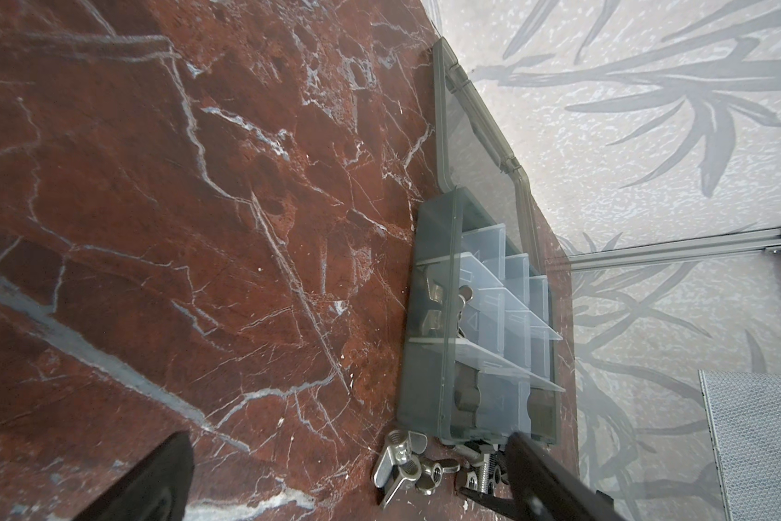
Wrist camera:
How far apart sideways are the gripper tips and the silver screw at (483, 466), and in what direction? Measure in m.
Roughly 0.138m right for the silver screw at (483, 466).
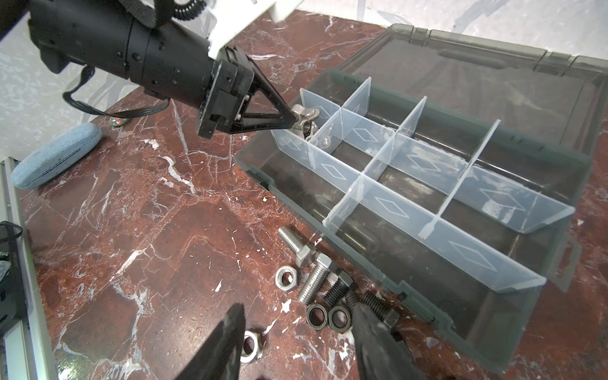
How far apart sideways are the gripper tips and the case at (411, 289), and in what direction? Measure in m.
Roughly 0.091m right for the case at (411, 289).
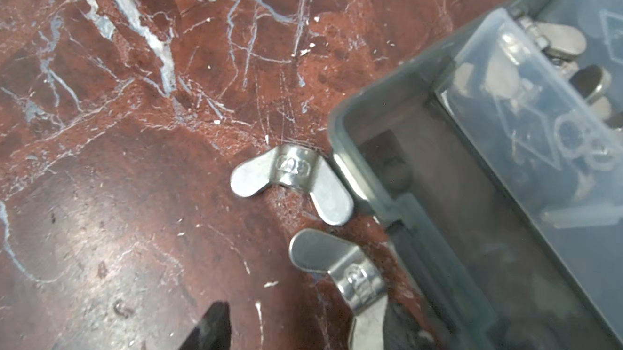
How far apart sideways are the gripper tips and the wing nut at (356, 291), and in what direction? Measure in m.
Roughly 0.021m right for the wing nut at (356, 291).
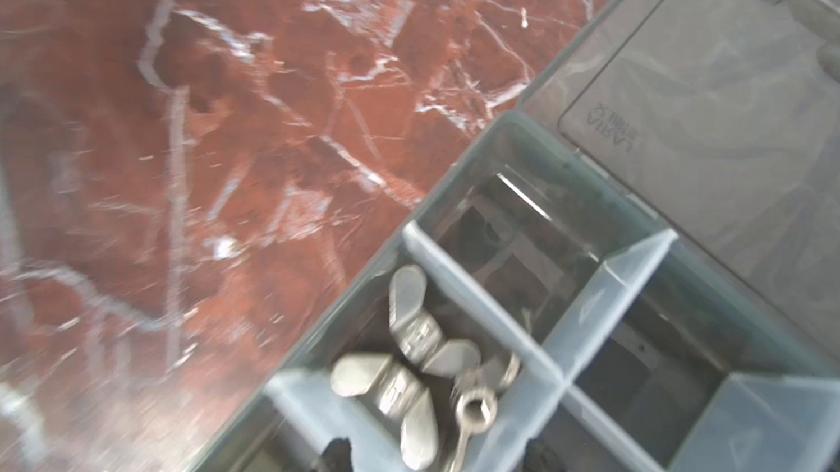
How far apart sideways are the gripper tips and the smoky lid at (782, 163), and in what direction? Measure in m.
Roughly 0.186m right for the smoky lid at (782, 163).
